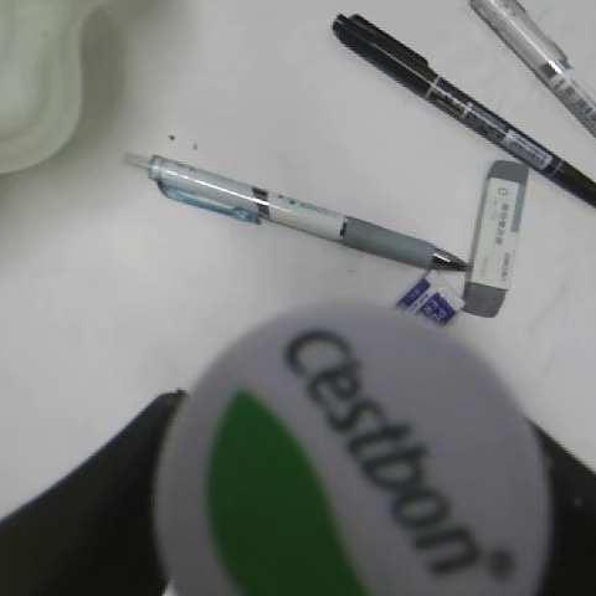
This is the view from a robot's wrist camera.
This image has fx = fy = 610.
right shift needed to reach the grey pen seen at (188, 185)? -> no
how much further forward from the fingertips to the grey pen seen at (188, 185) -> Estimated 149 mm.
